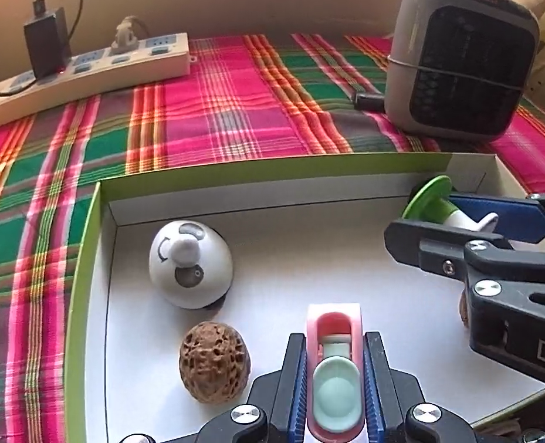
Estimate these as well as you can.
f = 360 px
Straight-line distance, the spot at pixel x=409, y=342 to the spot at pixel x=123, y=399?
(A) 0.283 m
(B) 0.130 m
(B)
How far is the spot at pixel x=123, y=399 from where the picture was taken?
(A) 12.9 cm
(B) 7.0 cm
(A)
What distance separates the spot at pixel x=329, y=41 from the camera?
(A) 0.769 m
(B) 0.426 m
(B)
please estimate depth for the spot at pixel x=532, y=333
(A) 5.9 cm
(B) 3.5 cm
(A)
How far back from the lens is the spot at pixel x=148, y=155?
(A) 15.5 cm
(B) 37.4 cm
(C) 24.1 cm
(C)
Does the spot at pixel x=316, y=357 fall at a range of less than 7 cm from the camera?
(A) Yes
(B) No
(B)
